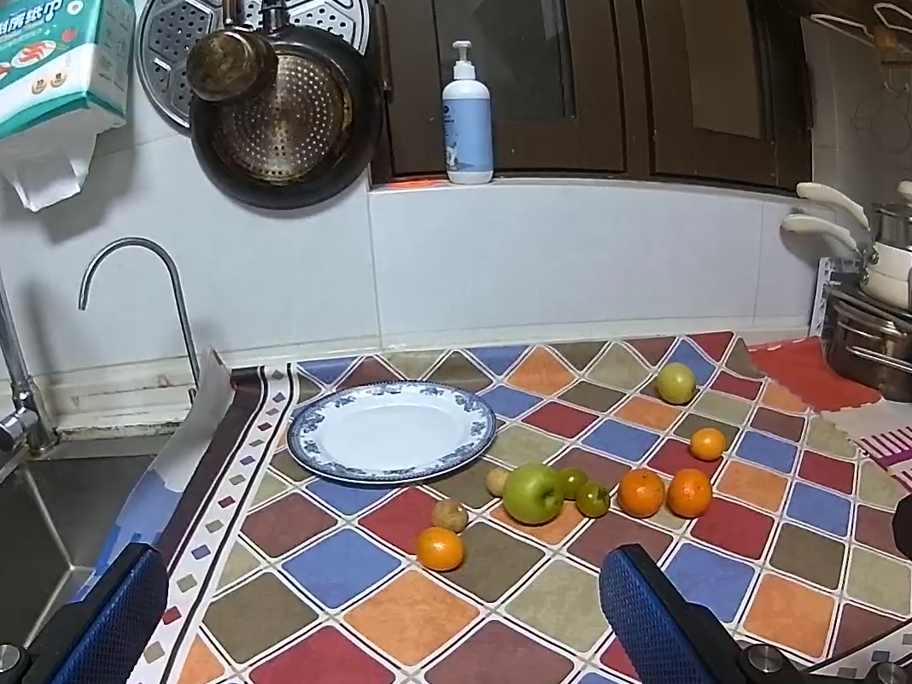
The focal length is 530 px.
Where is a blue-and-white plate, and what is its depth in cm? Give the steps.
Pixel: (396, 432)
Endpoints: (287, 439), (496, 427)
Span in pixels = √((496 - 287)² + (439 - 427)²) = 209 px
True span ≈ 21.8 cm
Distance from the camera = focal length × true span / span in pixels = 530 × 21.8 / 209 = 55.3 cm
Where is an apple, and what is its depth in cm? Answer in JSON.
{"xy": [534, 494], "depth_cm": 39.0}
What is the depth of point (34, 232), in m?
0.601
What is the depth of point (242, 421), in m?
0.624
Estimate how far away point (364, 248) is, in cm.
63.2
